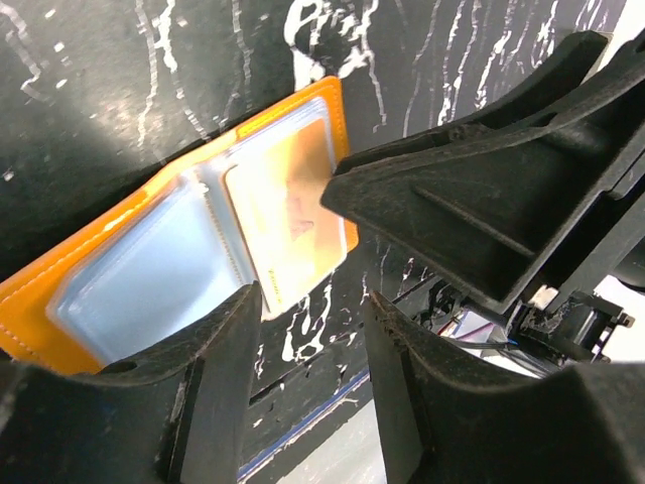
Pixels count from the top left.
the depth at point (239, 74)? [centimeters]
14.6 centimetres.
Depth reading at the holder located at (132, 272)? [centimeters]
13.1 centimetres.
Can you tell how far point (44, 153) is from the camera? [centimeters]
11.2 centimetres.
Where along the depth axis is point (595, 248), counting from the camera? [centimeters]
13.0 centimetres.
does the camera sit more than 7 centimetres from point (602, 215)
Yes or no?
Yes.
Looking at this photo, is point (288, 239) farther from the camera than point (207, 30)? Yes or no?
Yes.
